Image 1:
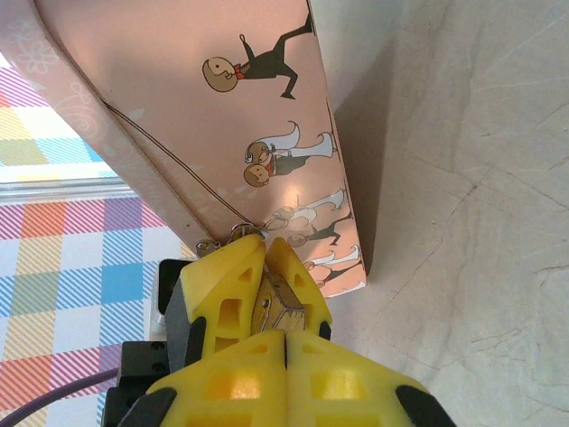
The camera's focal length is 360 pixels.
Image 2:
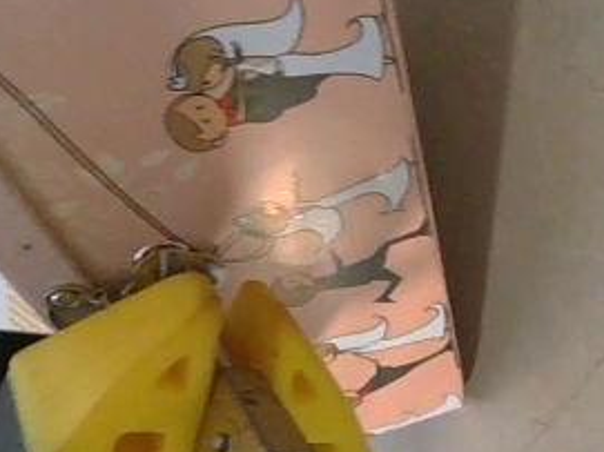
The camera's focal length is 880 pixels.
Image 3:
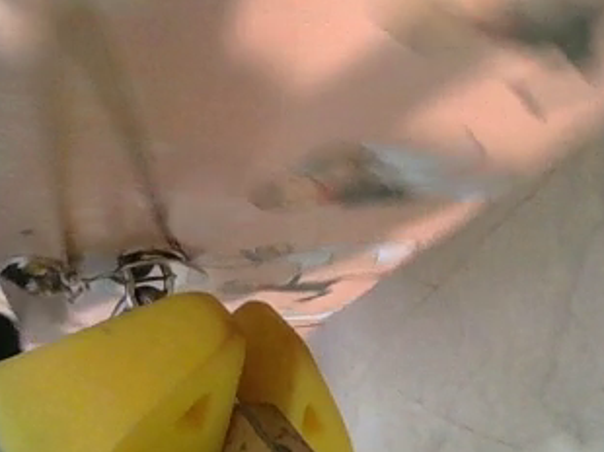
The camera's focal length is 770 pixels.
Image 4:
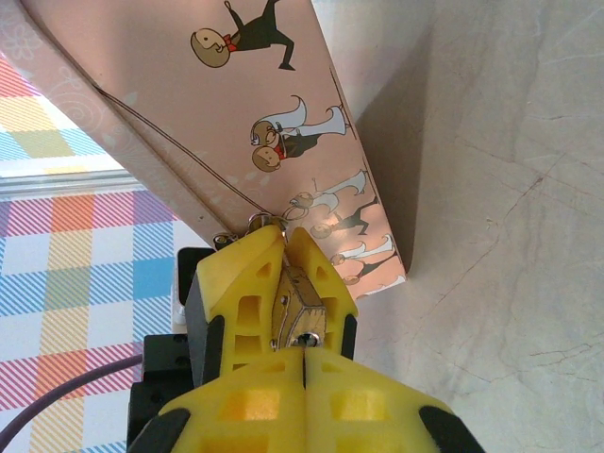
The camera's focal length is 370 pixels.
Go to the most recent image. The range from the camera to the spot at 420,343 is 25.5 centimetres.
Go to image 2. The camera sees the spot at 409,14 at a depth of 29.8 centimetres.
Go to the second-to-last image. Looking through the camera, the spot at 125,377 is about 10.4 centimetres away.
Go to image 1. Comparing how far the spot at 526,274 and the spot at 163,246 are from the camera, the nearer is the spot at 526,274.
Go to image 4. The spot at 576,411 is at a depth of 13.9 centimetres.
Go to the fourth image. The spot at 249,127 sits 12.8 centimetres from the camera.
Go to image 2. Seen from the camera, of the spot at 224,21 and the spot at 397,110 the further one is the spot at 397,110.
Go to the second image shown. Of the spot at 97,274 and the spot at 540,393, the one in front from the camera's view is the spot at 97,274.
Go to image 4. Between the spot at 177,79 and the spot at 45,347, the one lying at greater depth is the spot at 45,347.
